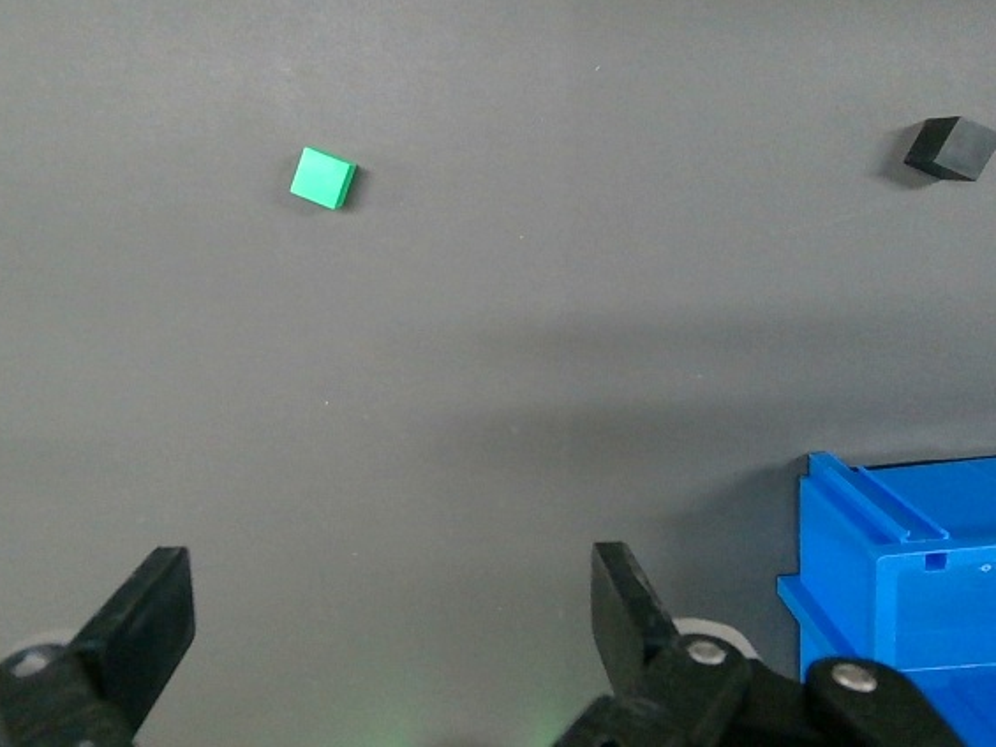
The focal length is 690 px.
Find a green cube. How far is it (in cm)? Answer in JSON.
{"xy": [327, 178], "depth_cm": 50.0}
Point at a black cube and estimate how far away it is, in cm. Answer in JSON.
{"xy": [951, 150], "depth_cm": 46.9}
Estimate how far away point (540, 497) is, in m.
0.586
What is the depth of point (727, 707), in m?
0.093
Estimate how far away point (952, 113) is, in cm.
49.8
